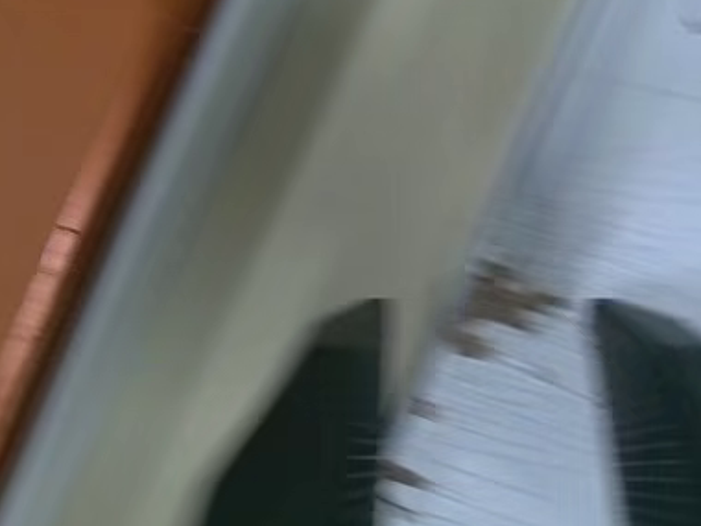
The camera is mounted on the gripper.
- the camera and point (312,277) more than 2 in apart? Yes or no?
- Yes
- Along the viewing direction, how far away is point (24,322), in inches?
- 3.9 in
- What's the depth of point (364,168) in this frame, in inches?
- 4.8 in
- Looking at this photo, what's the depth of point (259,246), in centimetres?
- 12.4 cm
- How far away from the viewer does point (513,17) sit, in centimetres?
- 11.5 cm
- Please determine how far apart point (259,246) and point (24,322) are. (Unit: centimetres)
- 3.8 cm
